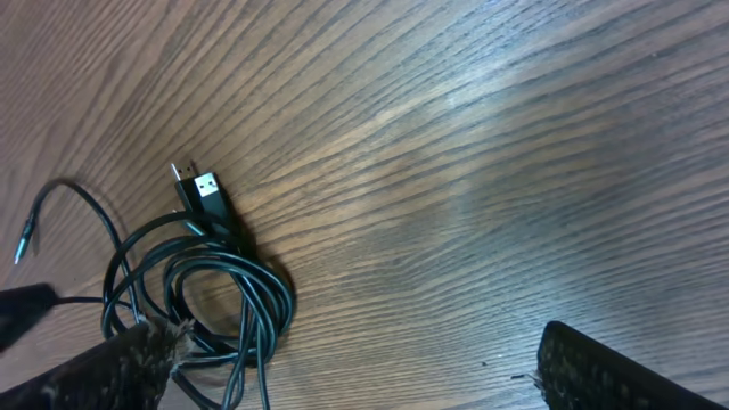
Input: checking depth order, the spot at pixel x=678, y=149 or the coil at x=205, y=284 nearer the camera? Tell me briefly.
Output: The spot at pixel x=678, y=149 is closer to the camera.
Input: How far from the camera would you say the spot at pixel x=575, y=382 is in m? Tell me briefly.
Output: About 0.081 metres from the camera.
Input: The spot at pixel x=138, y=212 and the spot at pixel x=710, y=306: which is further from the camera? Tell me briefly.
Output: Looks like the spot at pixel x=138, y=212.
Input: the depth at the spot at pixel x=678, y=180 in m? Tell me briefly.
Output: It's roughly 0.145 metres from the lens.
